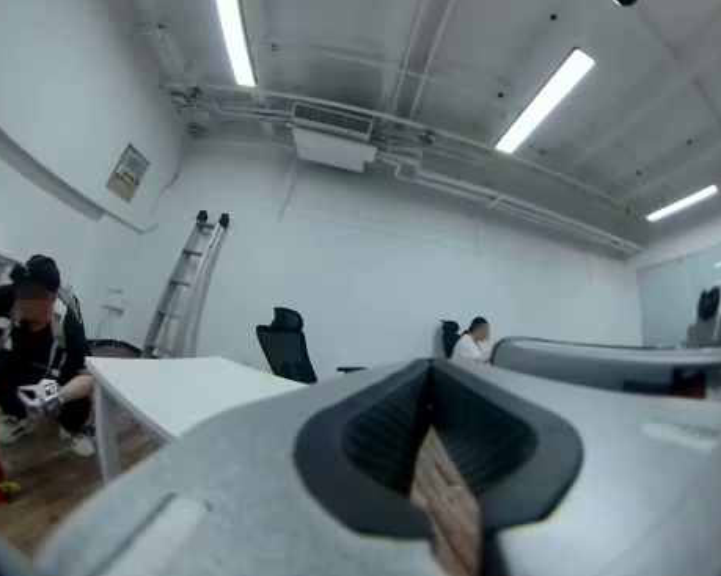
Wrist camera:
Input: what depth is point <577, 182> at
Give it in m.
Output: 1.79 metres
Input: How far away from the viewer does point <351, 146> sit, in m?
Output: 2.20 metres
Input: Tell me: point <360, 88> or point <570, 284>, which is nearer the camera?
Output: point <360, 88>
Input: Say the depth of point <434, 154>. Give it in m.
Output: 2.41 metres
Input: Tell me the distance from the viewpoint to point <423, 198>. Give it in m.
Output: 2.74 metres
Input: What's the camera's distance to point <368, 223>, in m?
Output: 2.68 metres
Input: Point <423, 198> is how far from point <577, 182>, in m?
Output: 1.93 metres
Input: What's the distance between point <570, 284> and point <434, 154>, in m?
Output: 2.79 metres
